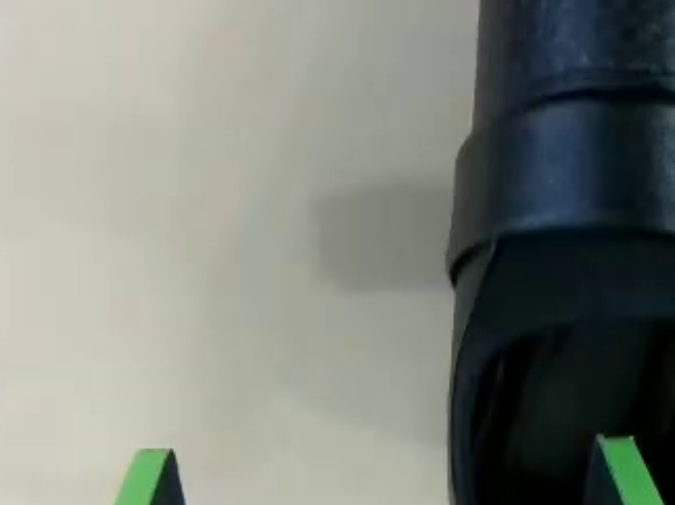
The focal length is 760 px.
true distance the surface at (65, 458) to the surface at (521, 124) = 0.26 meters
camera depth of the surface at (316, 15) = 0.20 meters
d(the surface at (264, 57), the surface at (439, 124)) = 0.05 meters
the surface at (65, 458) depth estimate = 0.31 meters
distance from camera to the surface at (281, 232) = 0.23 meters
